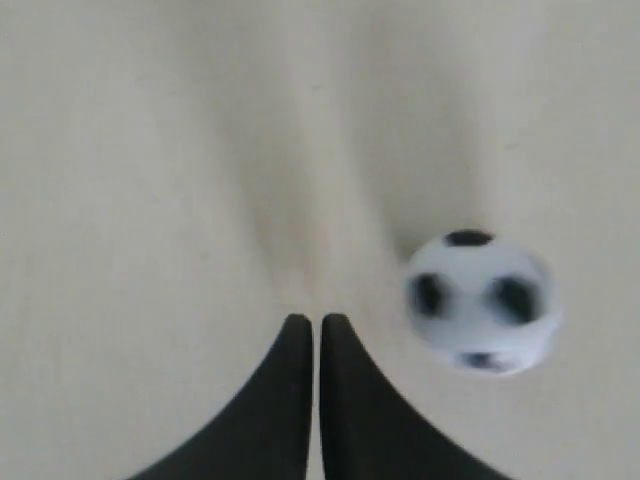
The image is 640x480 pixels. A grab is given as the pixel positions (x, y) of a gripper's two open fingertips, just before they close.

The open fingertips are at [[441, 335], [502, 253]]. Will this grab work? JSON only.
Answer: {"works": false, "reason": "too_narrow"}

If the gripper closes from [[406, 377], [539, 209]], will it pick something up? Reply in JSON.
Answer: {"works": true}

